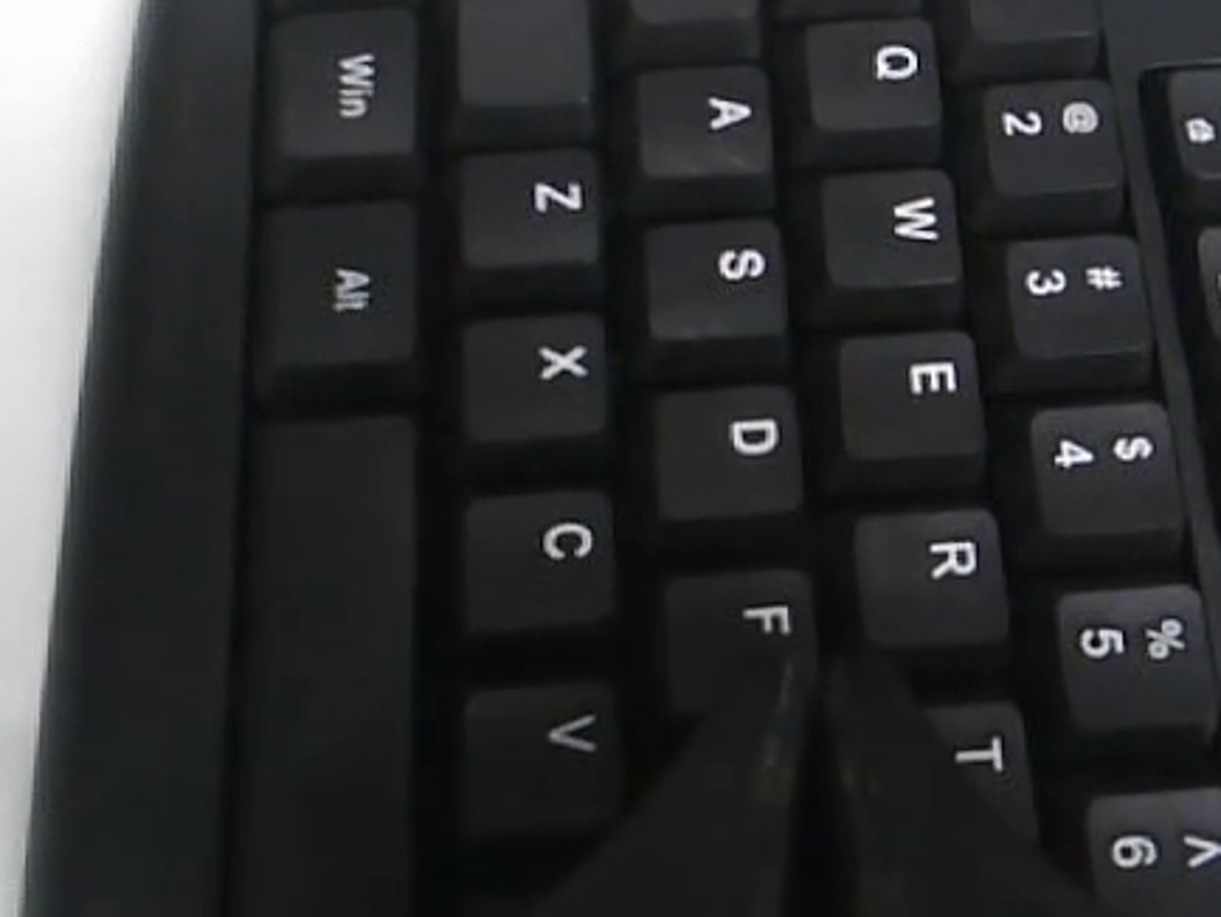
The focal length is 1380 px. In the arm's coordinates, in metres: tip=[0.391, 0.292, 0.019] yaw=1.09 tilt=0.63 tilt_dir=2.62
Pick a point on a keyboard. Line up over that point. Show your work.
Keyboard: at (679, 243)
Spot straight below the gripper: (805, 827)
Gap right in the picture ≈ -0.014 m
Gap up in the picture ≈ 0.059 m
Picture right, in the arm's axes = (cos(yaw), sin(yaw)) = (cos(1.09), sin(1.09)) = (0.462, 0.887)
Picture up, in the arm's axes = (-sin(yaw), cos(yaw)) = (-0.887, 0.462)
Move = gap right × picture right + gap up × picture up = -0.014 × (0.462, 0.887) + 0.059 × (-0.887, 0.462) = (-0.059, 0.015) m
Target = tip + move = (0.391, 0.292) + (-0.059, 0.015) = (0.332, 0.307) m
Distance to move = √((-0.059)² + 0.015²) = 0.061 m
Lined up before the move (within 0.02 m)? 0.061 ≥ 0.02, so no
